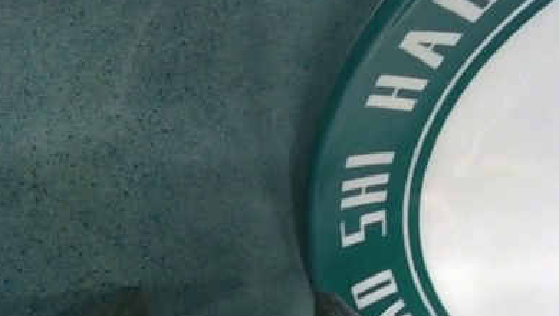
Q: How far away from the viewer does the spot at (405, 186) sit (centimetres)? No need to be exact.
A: 16 centimetres, roughly.
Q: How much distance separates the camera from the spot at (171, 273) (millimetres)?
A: I'd say 152 millimetres.
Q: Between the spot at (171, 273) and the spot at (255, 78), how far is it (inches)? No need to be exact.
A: Roughly 2 inches.
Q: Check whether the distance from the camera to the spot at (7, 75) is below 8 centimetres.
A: no
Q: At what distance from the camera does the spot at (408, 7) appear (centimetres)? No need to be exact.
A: 13 centimetres.
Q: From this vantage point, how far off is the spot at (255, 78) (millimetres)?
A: About 147 millimetres from the camera.
